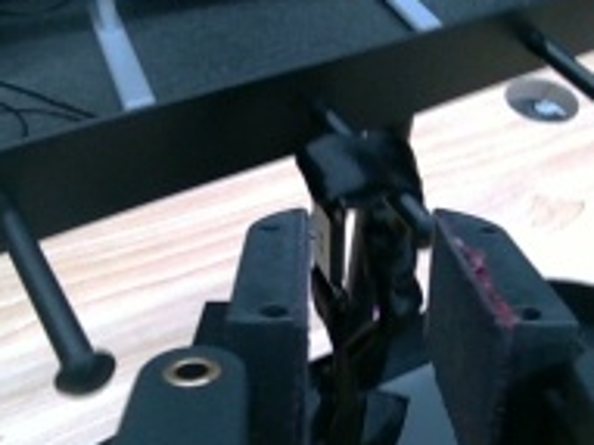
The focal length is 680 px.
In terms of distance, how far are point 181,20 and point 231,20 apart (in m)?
0.123

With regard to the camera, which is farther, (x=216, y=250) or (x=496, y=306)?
(x=216, y=250)

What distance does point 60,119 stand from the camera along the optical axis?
4.676 feet

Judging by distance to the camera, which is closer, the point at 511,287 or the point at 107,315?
the point at 511,287

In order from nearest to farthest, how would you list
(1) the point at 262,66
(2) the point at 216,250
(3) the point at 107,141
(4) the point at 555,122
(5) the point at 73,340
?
(5) the point at 73,340
(3) the point at 107,141
(2) the point at 216,250
(4) the point at 555,122
(1) the point at 262,66

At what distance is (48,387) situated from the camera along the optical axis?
30.5cm

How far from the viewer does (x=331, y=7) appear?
68.90 inches

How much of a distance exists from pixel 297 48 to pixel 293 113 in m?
1.529

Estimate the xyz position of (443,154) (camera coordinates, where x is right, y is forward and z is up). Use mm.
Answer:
(91, 420, 42)

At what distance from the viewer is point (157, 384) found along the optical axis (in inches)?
2.69

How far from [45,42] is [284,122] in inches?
64.73

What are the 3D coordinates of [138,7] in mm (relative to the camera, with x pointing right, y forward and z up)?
(-402, 1723, 545)

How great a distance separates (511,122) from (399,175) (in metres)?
0.358

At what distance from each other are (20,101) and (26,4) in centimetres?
40.5

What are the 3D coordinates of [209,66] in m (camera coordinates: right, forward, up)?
(-0.199, 1.557, 0.357)

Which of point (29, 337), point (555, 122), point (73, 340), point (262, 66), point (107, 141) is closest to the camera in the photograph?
point (73, 340)

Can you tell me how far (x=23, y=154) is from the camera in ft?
0.377

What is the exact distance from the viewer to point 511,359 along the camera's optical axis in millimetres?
75

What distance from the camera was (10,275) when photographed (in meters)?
0.349

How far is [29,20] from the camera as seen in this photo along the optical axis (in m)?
1.679

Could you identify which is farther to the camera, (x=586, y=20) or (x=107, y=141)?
(x=586, y=20)

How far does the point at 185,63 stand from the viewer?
1.561m

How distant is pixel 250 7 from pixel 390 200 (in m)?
1.723
